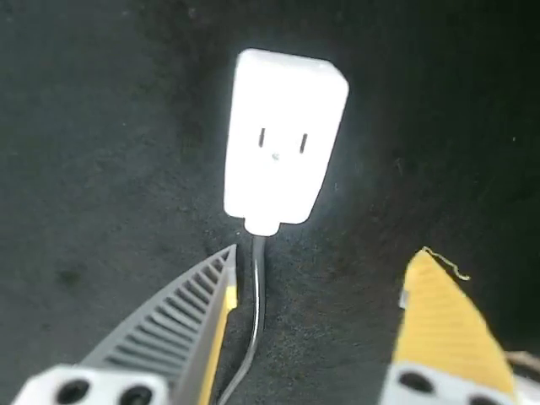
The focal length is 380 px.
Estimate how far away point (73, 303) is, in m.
0.17
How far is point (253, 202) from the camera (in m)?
0.12
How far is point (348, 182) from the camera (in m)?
0.14
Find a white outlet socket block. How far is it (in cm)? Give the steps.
Pixel: (289, 97)
Edges: (228, 137), (330, 154)
Size in pixels = √((330 - 228)² + (154 - 137)²) = 103 px
Real size ≈ 3.1 cm
Distance = focal length · real size / size in pixels = 380 · 3.1 / 103 = 11.4 cm
